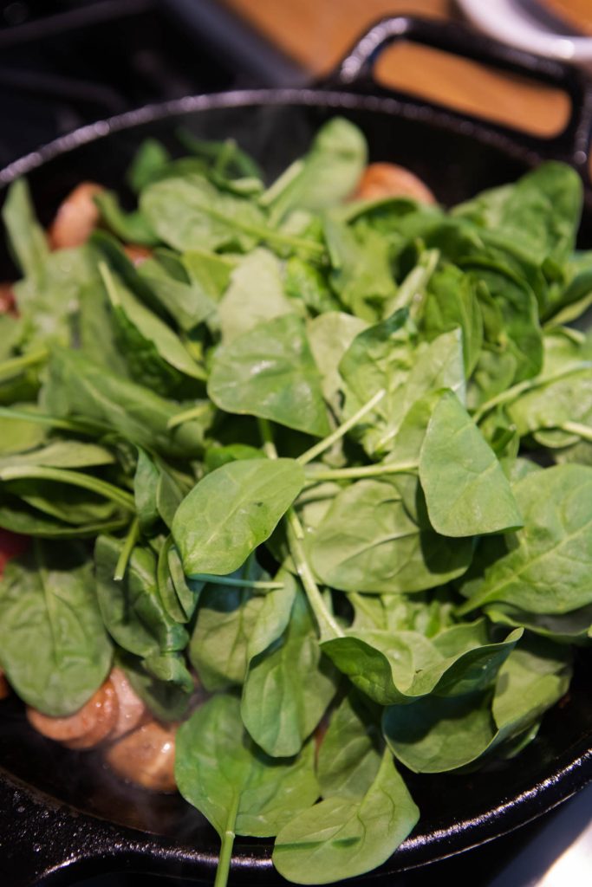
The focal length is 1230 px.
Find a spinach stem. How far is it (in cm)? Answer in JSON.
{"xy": [300, 553], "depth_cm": 34.8}
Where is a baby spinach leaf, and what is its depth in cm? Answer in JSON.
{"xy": [415, 664], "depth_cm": 33.8}
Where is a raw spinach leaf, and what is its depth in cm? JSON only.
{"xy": [289, 687], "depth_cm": 34.3}
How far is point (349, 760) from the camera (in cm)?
34.4
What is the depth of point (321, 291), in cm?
40.2
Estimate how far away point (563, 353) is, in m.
0.395
